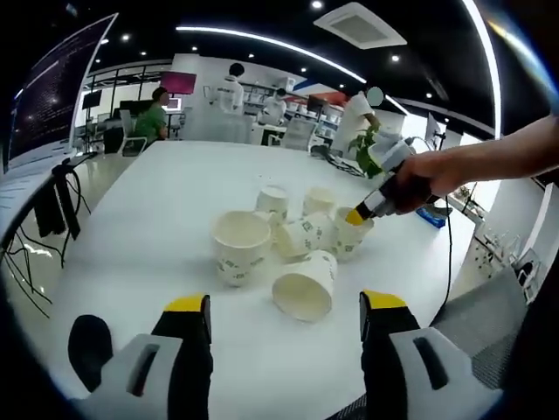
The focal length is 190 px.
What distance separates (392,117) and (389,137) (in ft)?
21.35

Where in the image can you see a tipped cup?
[306,285]

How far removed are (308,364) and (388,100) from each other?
6.45 m

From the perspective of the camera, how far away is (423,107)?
3721 mm

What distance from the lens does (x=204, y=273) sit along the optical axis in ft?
0.77

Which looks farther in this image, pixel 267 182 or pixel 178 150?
pixel 178 150

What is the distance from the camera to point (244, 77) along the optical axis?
4.11 meters

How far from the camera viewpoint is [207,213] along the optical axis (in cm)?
36.6

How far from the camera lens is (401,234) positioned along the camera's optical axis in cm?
47.9

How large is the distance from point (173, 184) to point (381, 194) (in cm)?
49.5

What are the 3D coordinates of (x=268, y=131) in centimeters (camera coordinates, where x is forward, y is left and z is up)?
(279.7, 25.7, 124.9)

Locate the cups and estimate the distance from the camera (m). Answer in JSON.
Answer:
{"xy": [288, 241], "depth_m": 0.278}

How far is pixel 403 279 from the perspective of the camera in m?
0.30

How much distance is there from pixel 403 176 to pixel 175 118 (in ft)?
15.12

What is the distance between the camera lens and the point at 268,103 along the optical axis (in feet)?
12.07

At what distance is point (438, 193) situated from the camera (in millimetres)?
208

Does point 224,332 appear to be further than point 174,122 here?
No

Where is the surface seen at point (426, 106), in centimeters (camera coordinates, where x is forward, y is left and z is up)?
(356.1, -417.0, 301.3)

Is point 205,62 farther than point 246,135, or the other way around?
point 205,62

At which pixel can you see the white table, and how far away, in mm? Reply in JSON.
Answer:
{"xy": [131, 227], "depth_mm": 259}
